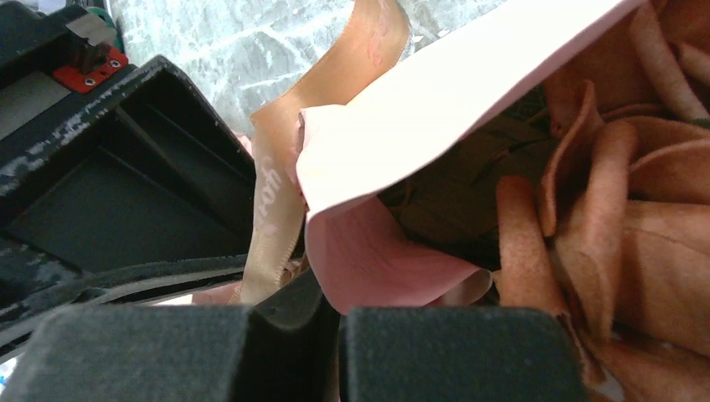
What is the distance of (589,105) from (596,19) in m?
0.016

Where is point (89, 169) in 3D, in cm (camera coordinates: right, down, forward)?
(-7.1, -0.8, 9.4)

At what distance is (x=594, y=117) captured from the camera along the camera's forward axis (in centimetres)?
7.1

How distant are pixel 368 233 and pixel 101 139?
76 millimetres

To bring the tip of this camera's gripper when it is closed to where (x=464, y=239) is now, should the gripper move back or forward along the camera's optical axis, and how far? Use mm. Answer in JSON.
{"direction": "back", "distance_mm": 39}

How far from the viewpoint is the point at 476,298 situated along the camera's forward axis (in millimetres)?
106

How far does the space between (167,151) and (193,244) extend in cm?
3.0

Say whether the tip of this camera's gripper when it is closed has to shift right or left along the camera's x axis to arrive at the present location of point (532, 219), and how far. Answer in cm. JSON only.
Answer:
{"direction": "right", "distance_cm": 3.8}

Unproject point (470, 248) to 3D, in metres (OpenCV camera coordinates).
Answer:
(0.033, 0.015, 0.109)

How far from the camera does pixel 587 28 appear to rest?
0.062m

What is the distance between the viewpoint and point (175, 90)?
0.108m

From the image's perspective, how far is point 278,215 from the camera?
0.406ft

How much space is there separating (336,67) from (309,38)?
0.175 ft

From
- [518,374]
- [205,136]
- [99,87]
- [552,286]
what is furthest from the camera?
[205,136]

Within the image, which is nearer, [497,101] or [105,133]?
[497,101]

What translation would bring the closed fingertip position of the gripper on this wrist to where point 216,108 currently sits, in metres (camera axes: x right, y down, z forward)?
(-0.087, -0.077, 0.082)

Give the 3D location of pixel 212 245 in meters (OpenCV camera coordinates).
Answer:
(-0.047, 0.015, 0.113)

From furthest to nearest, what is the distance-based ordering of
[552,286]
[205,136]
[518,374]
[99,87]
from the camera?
[205,136] → [99,87] → [552,286] → [518,374]

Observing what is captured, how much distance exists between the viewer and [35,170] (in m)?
0.080

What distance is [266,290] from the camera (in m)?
0.120

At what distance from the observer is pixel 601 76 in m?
0.074

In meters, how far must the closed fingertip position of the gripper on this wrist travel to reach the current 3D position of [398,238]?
0.040

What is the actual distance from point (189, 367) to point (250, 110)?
19.5 cm

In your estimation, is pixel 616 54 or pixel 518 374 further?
pixel 616 54

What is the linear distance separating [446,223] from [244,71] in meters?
0.156

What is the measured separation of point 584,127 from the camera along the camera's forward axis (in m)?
0.071

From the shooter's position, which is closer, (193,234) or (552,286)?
(552,286)
